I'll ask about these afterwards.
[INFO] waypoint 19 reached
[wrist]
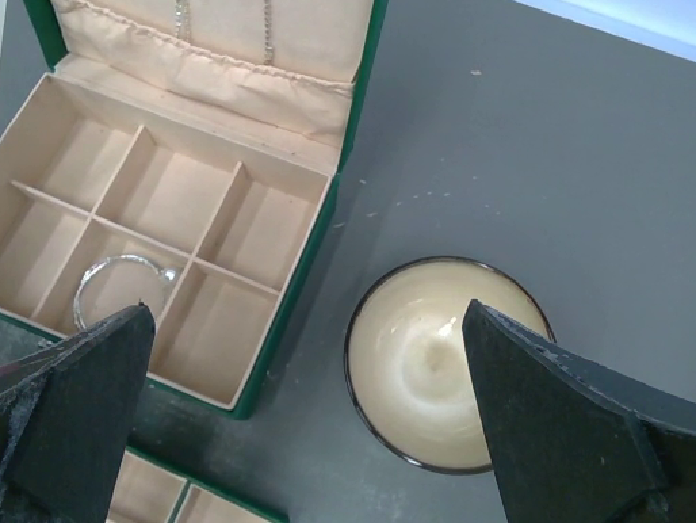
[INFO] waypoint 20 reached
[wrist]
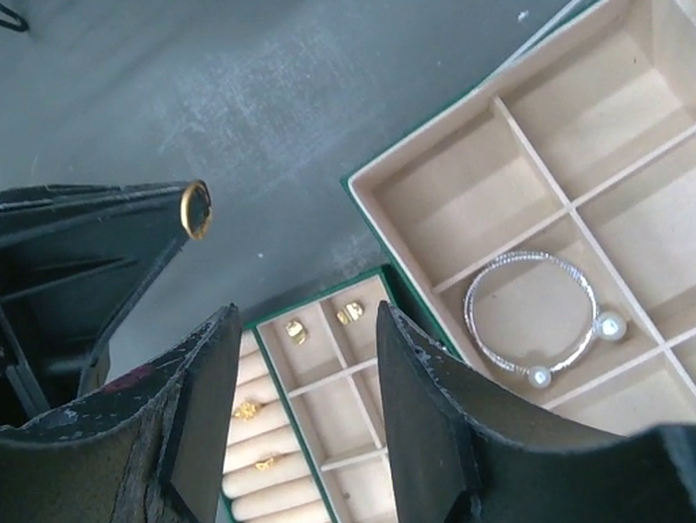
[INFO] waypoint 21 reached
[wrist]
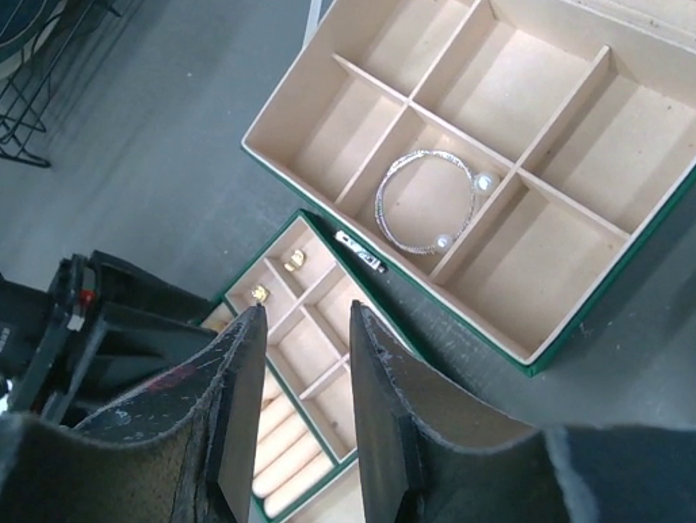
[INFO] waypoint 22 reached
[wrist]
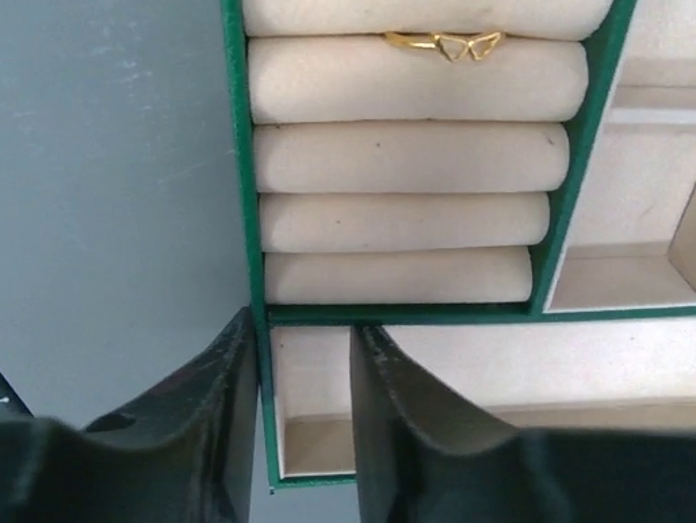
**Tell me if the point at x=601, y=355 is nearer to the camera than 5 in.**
No

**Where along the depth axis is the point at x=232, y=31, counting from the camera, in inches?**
Approx. 3.3 in

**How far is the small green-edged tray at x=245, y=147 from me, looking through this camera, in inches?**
Approx. 3.8 in

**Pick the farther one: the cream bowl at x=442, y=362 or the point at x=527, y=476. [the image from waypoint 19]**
The cream bowl at x=442, y=362

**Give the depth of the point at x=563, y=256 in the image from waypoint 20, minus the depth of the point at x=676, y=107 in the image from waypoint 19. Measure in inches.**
-6.8 in

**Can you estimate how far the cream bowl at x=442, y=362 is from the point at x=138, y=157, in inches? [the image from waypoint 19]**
Approx. 10.7 in

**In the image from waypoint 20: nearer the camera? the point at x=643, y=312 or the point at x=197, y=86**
The point at x=643, y=312

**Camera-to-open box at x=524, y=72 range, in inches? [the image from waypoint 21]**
Approx. 13.2 in

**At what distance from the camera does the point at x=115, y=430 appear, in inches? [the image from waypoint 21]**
Approx. 2.6 in

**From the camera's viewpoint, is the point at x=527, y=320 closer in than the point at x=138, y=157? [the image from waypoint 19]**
Yes

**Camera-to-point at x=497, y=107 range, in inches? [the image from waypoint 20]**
Approx. 10.9 in

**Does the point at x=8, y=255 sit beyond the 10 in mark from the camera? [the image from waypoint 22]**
No

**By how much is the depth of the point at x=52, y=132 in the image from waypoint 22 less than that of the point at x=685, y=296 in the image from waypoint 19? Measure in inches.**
12.0 in

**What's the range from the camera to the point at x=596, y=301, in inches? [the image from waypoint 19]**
Approx. 16.2 in

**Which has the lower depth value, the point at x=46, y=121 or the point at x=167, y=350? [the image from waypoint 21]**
The point at x=167, y=350

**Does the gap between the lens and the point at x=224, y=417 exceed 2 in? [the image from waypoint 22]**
Yes

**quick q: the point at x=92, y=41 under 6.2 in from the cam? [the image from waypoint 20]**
No

